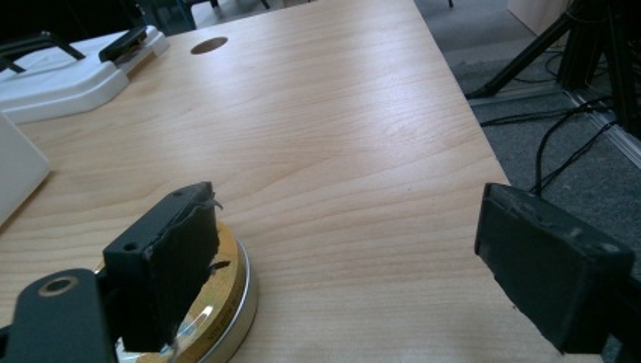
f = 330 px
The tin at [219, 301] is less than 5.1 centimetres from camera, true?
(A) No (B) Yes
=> (A) No
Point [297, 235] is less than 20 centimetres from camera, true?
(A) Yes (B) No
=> (A) Yes
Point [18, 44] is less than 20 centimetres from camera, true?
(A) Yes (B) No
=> (B) No
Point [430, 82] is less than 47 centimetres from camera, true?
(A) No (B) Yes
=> (B) Yes
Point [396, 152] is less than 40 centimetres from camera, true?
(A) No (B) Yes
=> (B) Yes
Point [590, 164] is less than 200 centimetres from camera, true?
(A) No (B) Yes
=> (B) Yes
